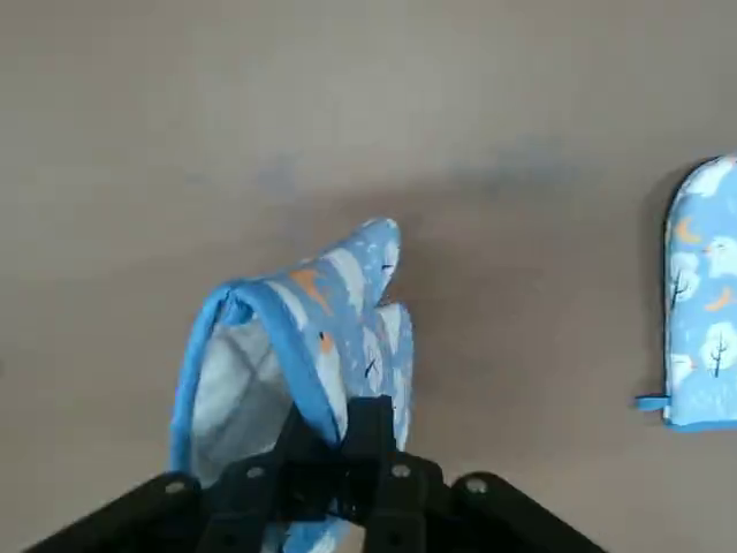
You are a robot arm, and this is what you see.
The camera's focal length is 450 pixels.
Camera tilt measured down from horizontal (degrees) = 74°
